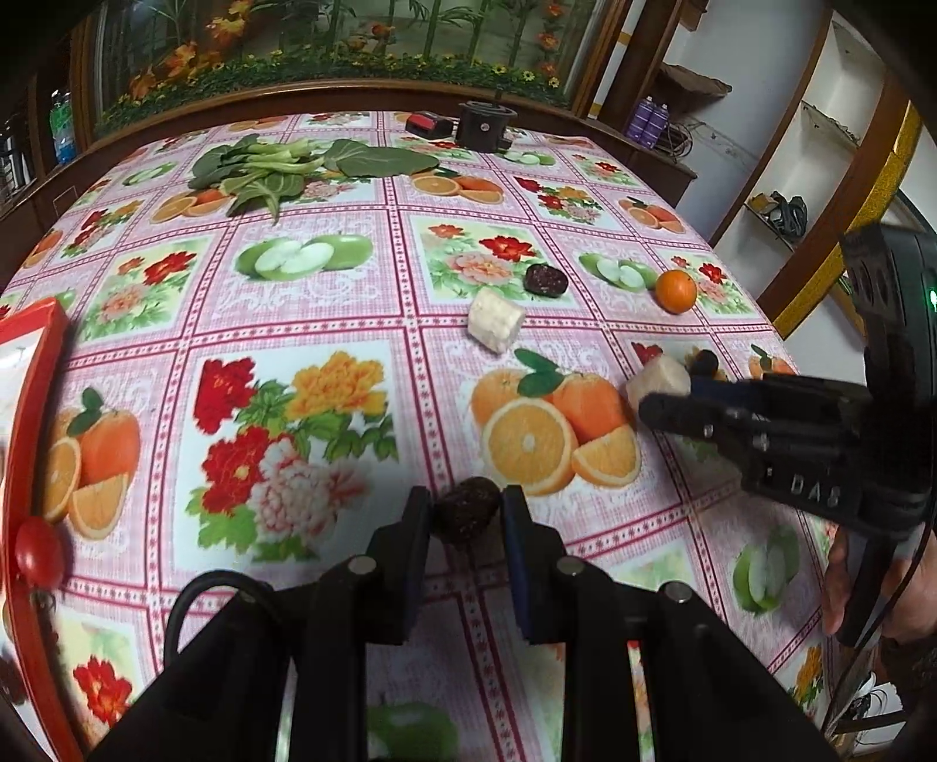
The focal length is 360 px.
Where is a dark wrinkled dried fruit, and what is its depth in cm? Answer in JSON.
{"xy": [467, 514], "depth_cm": 11.6}
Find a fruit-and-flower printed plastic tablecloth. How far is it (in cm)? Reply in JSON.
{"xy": [305, 329], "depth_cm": 16.2}
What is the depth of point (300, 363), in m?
0.15
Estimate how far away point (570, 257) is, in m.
0.26
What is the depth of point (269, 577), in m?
0.10
